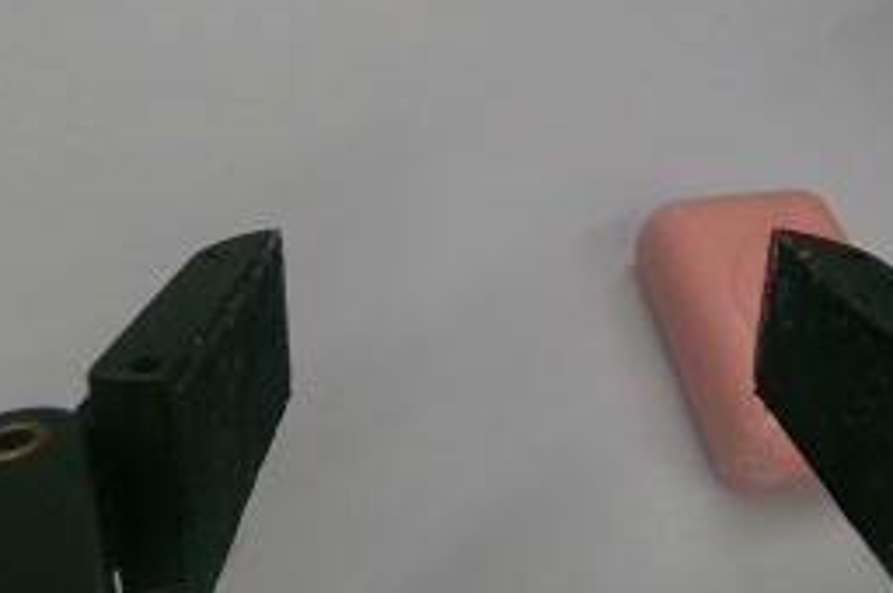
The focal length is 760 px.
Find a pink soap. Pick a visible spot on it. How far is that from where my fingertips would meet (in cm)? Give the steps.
Where the fingertips would meet: at (507, 287), depth ≈ 11.4 cm
Pink soap: at (706, 235), depth ≈ 19.8 cm
Forward = object depth - fingertip depth = 19.8 - 11.4 = 8.4 cm
Right of the fingertips ≈ 5.9 cm
Down from the fingertips ≈ -0.8 cm
Straight-line distance = √(forward² + right² + down²) = √(8.4² + 5.9² + (-0.8)²) = 10.3 cm
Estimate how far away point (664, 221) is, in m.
0.20
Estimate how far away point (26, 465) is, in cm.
6.3
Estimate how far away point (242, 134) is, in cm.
24.9
